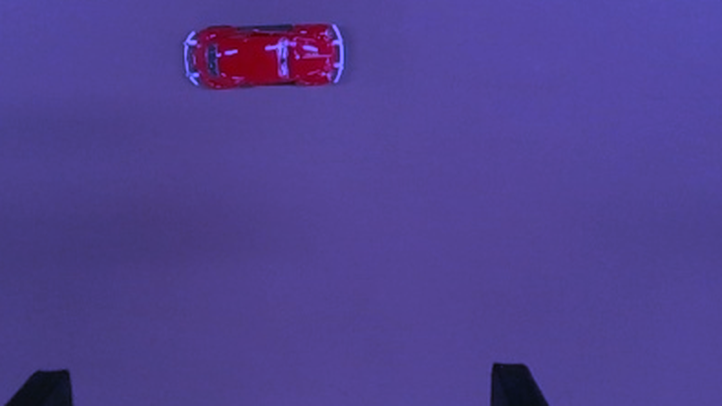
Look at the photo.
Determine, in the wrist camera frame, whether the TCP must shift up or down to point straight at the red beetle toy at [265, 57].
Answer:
up
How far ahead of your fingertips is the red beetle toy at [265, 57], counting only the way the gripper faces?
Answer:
351 mm
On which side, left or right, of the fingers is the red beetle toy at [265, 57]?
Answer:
left
